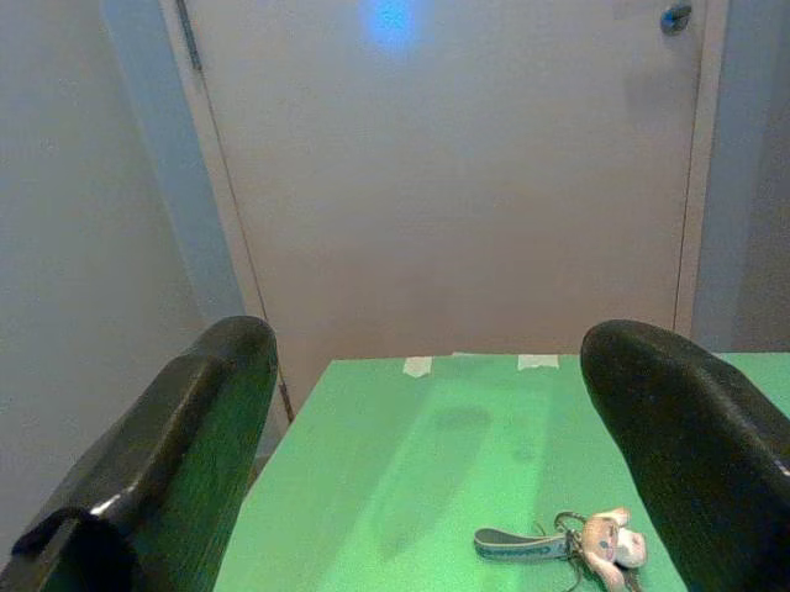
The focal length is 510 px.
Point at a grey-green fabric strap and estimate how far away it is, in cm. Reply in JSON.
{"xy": [500, 545], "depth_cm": 34.9}
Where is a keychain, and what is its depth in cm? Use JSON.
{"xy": [605, 545], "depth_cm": 31.3}
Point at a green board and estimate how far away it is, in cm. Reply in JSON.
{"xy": [393, 463], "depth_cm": 45.1}
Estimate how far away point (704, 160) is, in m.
0.931
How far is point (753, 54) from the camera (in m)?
0.873
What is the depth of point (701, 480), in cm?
6.9
